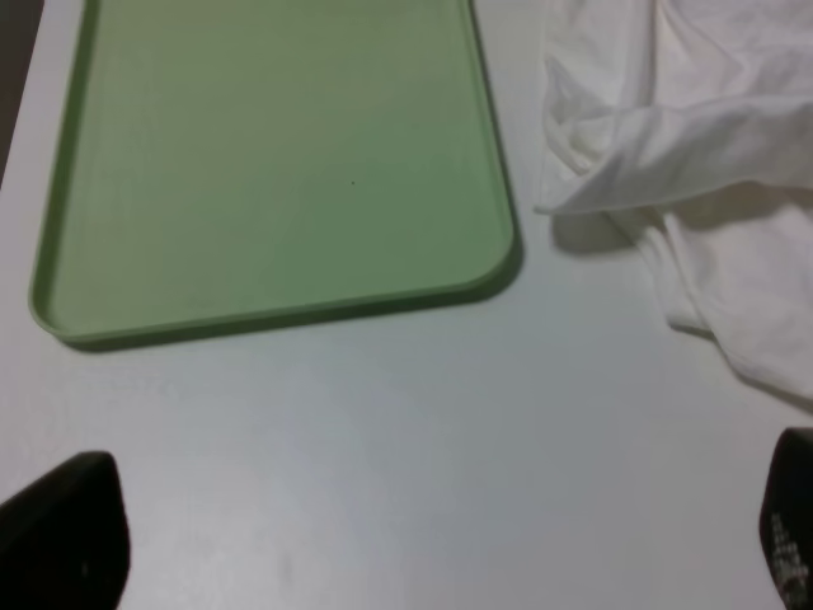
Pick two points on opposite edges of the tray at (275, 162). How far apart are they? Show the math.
Actual size ≈ 22.9 cm
Opposite edges: (53, 172), (502, 172)
Apparent size = 502 − 53 = 449 px
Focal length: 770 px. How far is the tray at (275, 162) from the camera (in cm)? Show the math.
Depth = focal length × actual size ÷ apparent size = 770 × 22.9 ÷ 449 = 39.3 cm
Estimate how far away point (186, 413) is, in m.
0.33
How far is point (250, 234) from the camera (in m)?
0.38
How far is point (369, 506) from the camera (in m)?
0.31
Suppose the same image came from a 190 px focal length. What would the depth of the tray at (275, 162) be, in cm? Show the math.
Depth = focal length × actual size ÷ apparent size = 190 × 22.9 ÷ 449 = 9.7 cm
